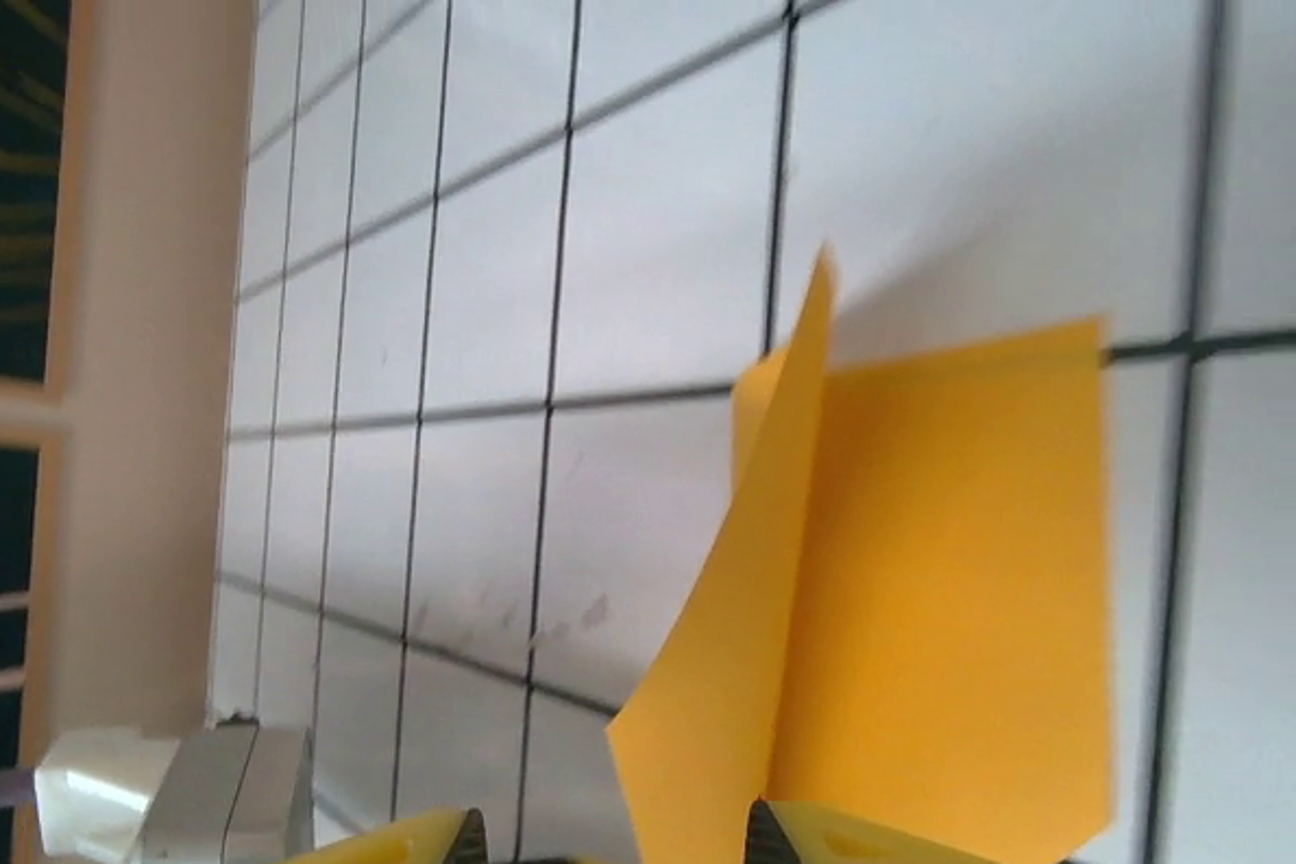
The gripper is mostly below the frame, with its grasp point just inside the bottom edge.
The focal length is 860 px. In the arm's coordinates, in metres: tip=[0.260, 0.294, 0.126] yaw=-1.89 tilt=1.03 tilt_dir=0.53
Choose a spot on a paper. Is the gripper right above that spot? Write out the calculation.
Paper: pixel (948, 588)
Going straight down, the gripper lands at: (1091, 752)
Gap right in the picture ≈ -0.027 m
Gap up in the picture ≈ 0.033 m
Picture right, in the arm's axes = (cos(yaw), sin(yaw)) = (cos(-1.89), sin(-1.89)) = (-0.314, -0.949)
Picture up, in the arm's axes = (-sin(yaw), cos(yaw)) = (0.949, -0.314)
Move = gap right × picture right + gap up × picture up = -0.027 × (-0.314, -0.949) + 0.033 × (0.949, -0.314) = (0.040, 0.015) m
Target = tip + move = (0.260, 0.294) + (0.040, 0.015) = (0.300, 0.309) m
Length of the move = √(0.040² + 0.015²) = 0.043 m
Lined up (within 0.02 m)? 0.043 ≥ 0.02, so no
